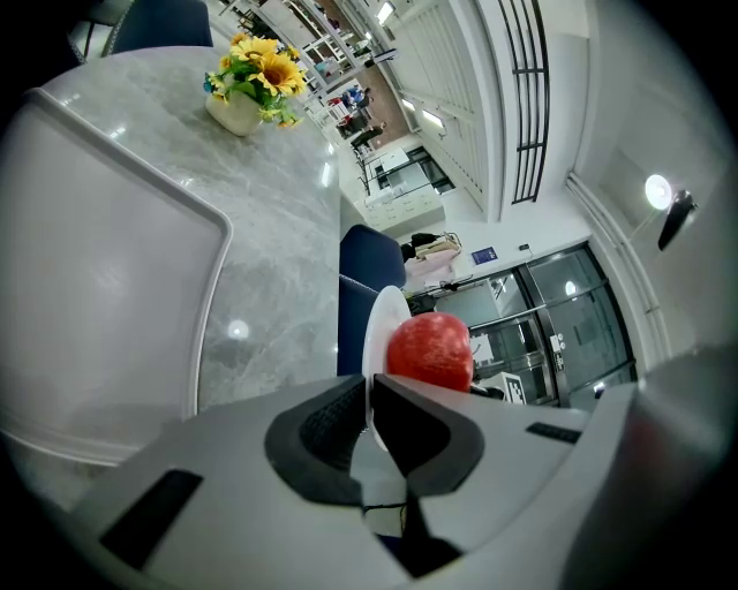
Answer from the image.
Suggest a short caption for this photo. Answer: Gripper holding a plate with a red fruit
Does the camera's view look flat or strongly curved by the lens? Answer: Strongly curved, like a fisheye view
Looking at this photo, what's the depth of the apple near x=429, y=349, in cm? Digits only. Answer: 12
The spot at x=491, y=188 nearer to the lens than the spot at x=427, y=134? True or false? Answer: true
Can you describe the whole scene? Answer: A gripper with black fingers holds the edge of a white plate with a round red fruit on it, beside a grey marbled table. On the table are a pale tray and a small pot of yellow flowers, with dark blue chairs nearby. Behind is a bright indoor space with white walls, glass doors with dark frames, and some people far off.
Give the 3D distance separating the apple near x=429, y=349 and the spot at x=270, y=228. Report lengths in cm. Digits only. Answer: 29
